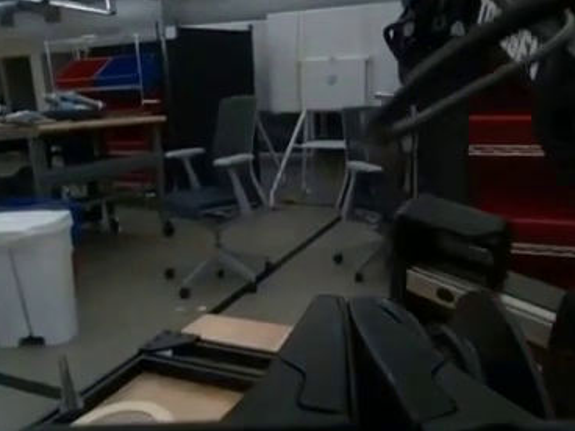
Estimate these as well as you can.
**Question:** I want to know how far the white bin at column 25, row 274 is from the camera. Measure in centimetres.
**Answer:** It's roughly 232.5 centimetres from the lens.

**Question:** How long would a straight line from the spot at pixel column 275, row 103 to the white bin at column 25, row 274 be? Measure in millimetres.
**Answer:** Straight line: 3219 millimetres.

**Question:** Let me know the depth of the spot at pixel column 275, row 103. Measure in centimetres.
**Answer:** The camera is 503.5 centimetres from the spot at pixel column 275, row 103.

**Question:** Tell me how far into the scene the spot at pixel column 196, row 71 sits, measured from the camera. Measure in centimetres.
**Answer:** Roughly 435.6 centimetres from the viewpoint.

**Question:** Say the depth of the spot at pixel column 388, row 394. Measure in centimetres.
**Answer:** It's 7.1 centimetres away.

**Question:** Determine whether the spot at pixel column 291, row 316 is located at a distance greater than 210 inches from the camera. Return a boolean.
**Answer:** false

